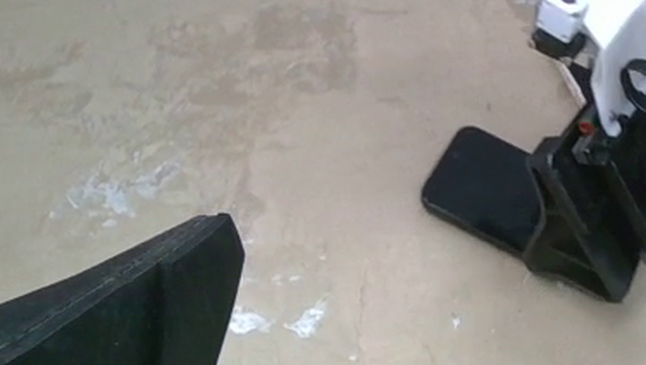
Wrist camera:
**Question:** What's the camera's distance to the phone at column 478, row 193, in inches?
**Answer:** about 18.7 inches

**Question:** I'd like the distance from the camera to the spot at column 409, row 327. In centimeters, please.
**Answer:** about 45.4 centimeters

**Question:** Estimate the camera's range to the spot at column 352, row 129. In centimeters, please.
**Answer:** about 51.5 centimeters

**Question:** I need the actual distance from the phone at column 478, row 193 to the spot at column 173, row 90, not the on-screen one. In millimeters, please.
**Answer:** about 219 millimeters

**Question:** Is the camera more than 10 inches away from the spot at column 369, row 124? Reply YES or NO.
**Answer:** YES

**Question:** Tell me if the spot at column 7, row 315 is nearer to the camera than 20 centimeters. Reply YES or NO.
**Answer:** YES

